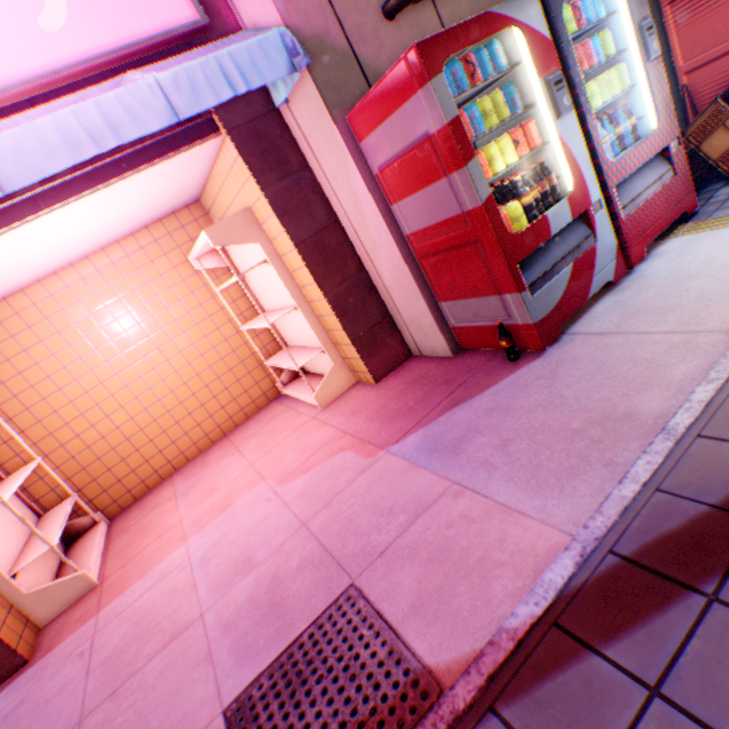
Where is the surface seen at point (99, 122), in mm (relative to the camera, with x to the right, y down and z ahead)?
(-1491, -1359, 2468)

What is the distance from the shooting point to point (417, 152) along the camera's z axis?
2.87 meters

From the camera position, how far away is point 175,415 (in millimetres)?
5118

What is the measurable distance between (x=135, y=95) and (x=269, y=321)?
2.02 meters

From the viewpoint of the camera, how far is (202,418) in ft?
17.3

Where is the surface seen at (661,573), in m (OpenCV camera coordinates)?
(1.00, 0.71, 1.40)

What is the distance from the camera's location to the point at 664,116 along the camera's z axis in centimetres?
352

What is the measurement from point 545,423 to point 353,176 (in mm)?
2363

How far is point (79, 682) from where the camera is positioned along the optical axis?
8.27ft

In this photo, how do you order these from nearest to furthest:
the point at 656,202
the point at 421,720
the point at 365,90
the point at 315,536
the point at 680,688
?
the point at 680,688 → the point at 421,720 → the point at 315,536 → the point at 365,90 → the point at 656,202

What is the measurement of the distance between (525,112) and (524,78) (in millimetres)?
213

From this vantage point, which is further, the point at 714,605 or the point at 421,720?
the point at 421,720

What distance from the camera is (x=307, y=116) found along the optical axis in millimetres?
3424

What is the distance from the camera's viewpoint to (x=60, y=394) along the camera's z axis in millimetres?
4594

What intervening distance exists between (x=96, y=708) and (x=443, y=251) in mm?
3517

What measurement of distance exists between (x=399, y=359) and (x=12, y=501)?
161 inches

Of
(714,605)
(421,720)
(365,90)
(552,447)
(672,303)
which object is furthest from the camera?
(365,90)

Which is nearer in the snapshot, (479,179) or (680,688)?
(680,688)

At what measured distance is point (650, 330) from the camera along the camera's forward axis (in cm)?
264

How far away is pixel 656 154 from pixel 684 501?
10.9 ft

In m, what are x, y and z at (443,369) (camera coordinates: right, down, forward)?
(0.69, 0.05, 3.72)

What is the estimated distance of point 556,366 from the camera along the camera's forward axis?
9.32ft

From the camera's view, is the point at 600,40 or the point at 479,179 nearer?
the point at 479,179
